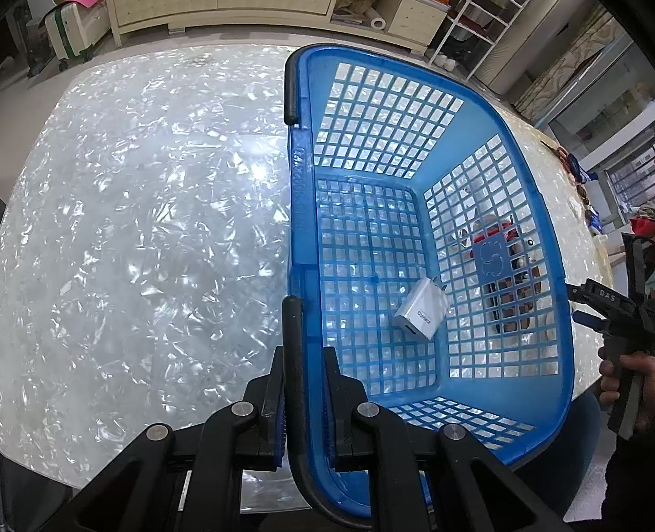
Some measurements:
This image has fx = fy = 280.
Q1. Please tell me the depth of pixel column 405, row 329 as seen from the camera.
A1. 0.243 meters

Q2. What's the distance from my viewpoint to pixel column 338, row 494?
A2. 0.078 meters

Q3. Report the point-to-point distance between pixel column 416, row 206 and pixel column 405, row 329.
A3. 0.135 meters

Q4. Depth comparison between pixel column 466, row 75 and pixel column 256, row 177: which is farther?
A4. Pixel column 466, row 75

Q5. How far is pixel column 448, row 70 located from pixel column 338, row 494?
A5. 2.114 meters

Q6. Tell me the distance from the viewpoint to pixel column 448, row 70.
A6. 1.420 meters

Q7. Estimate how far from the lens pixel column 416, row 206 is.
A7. 0.292 meters

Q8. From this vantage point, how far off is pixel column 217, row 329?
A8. 0.211 meters

